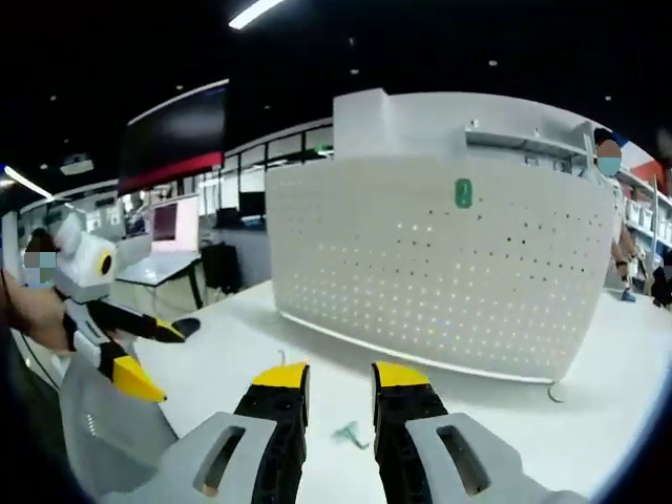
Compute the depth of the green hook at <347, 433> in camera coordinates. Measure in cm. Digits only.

24.1

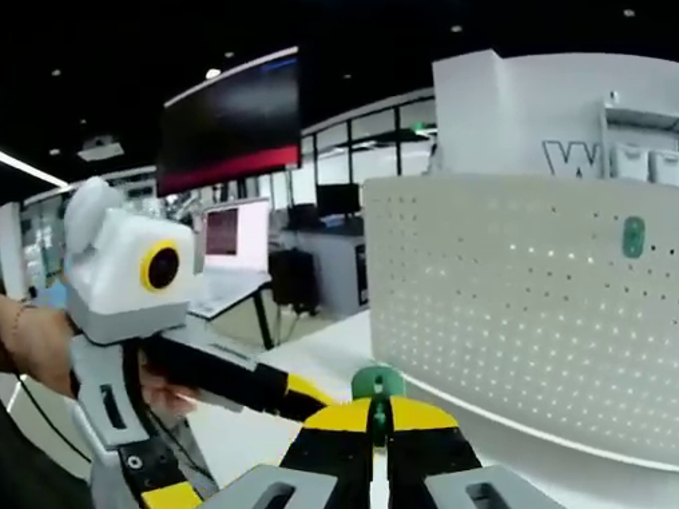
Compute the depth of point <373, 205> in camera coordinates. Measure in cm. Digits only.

48.3

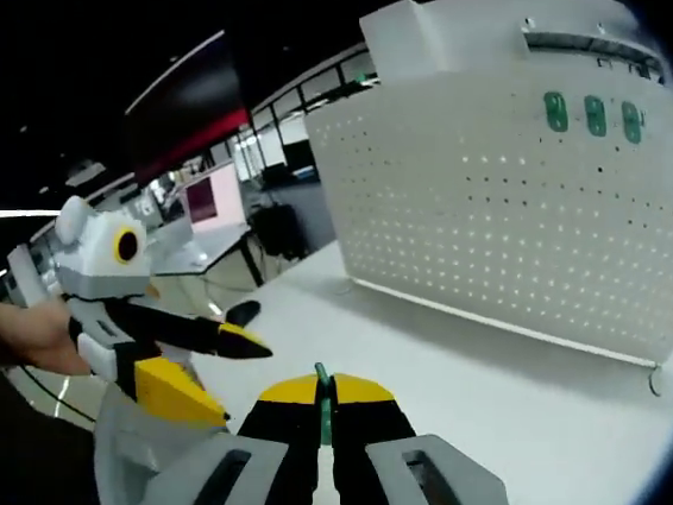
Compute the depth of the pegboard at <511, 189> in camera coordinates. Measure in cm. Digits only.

24.5

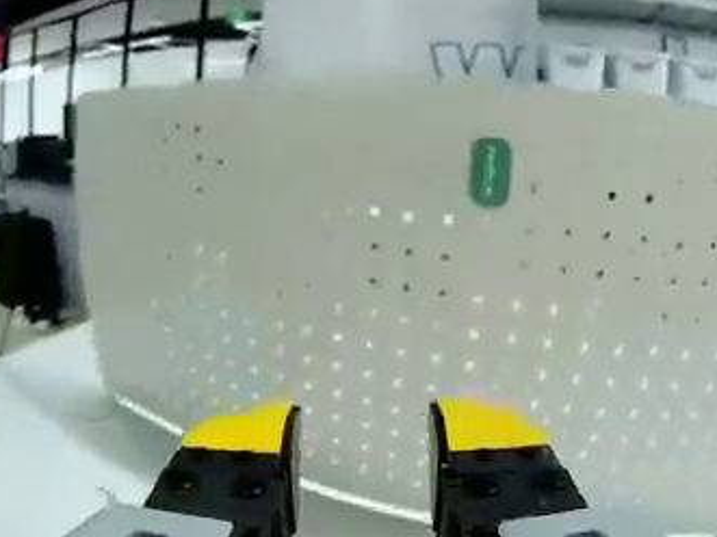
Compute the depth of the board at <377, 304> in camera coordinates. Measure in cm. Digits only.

32.9

